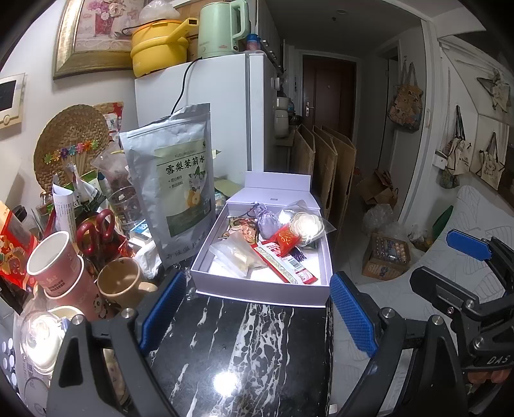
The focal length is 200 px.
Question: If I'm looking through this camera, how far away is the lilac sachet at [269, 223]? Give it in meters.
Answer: about 0.423 m

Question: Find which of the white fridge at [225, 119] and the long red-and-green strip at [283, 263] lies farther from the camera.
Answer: the white fridge

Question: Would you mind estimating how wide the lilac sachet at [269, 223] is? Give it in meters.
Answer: about 0.049 m

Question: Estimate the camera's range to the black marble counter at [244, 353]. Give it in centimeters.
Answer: about 22.8 cm

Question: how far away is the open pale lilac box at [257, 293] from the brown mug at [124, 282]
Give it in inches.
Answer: about 9.4 in

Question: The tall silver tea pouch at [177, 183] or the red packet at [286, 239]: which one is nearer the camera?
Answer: the tall silver tea pouch

